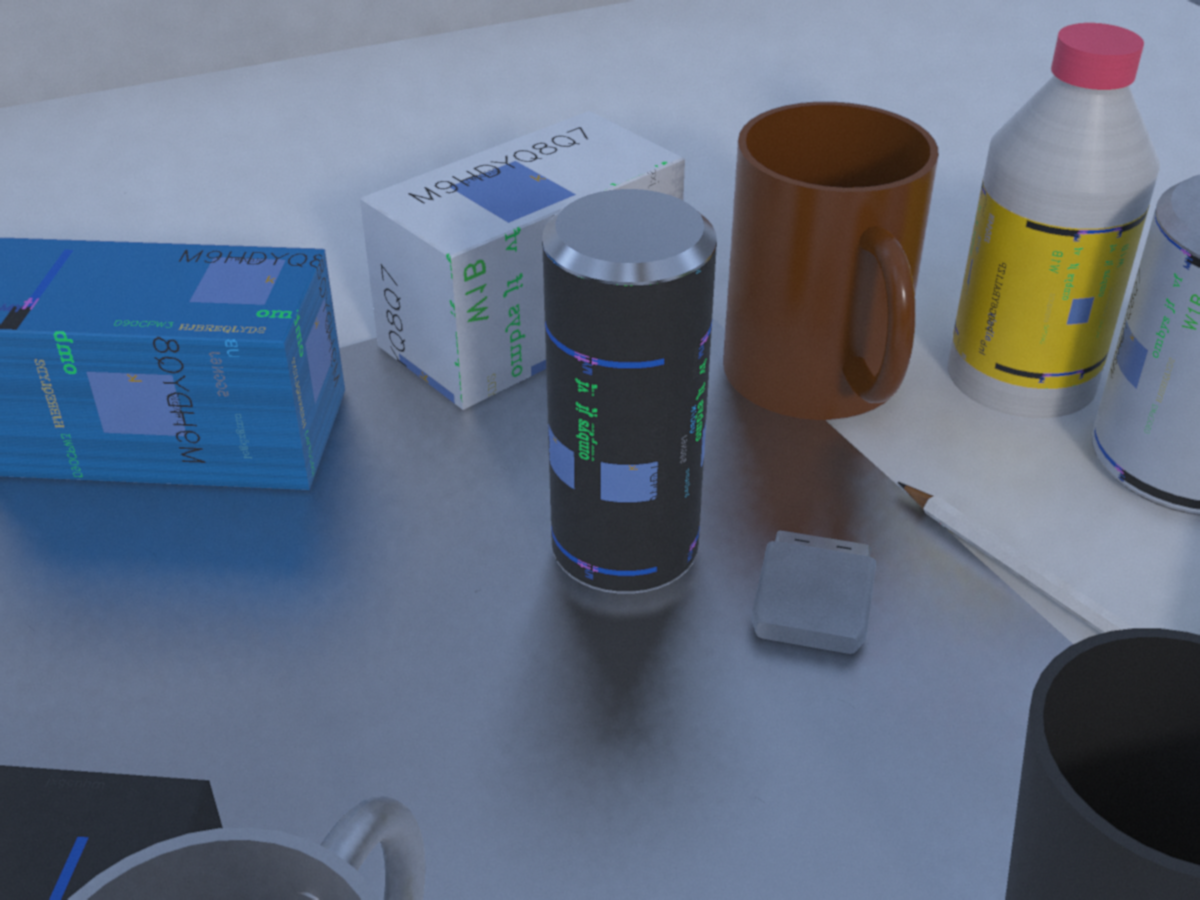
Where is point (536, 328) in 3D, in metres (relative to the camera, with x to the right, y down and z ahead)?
(-0.026, -0.050, 0.571)

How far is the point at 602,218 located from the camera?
419 mm

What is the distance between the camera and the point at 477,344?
552 millimetres

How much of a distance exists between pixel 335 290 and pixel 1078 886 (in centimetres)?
44.4

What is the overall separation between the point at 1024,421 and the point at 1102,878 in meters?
0.298

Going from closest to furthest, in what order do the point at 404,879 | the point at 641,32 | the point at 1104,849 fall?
the point at 1104,849 < the point at 404,879 < the point at 641,32

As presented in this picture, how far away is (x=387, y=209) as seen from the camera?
547 millimetres

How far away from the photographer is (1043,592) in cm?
48.0

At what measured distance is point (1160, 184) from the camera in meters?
0.723

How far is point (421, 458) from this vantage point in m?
0.541

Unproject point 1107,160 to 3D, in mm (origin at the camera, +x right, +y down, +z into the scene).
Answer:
(184, -105, 500)

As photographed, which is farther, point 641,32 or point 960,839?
point 641,32

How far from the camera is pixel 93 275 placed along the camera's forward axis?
517 millimetres

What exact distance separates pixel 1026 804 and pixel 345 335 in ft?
1.275

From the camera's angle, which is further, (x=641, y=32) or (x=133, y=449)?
(x=641, y=32)

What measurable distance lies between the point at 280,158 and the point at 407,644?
14.82 inches

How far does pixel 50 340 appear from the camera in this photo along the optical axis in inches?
19.26
